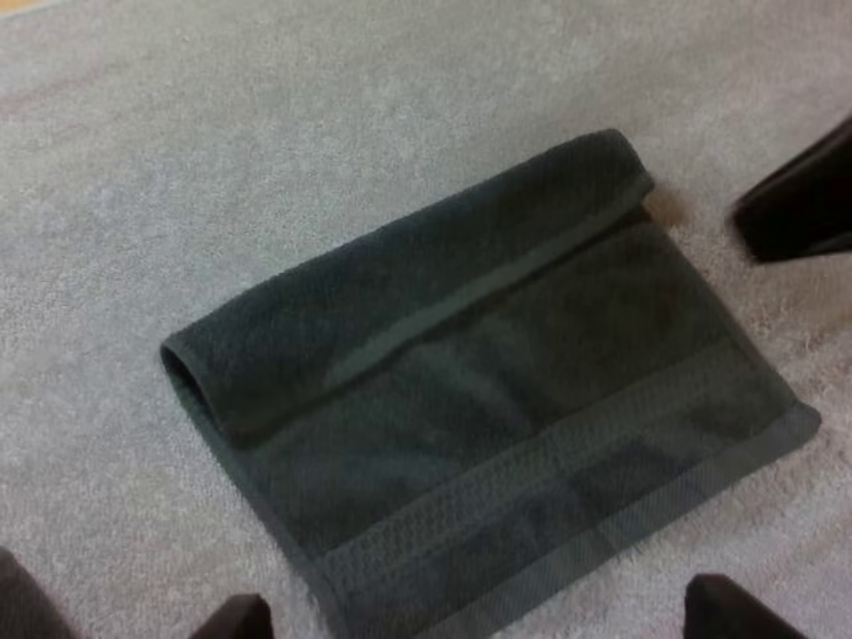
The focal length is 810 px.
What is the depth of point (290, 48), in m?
0.455
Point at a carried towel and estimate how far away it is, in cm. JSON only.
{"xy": [457, 409], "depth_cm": 38.8}
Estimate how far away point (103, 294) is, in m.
0.388
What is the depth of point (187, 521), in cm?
35.4
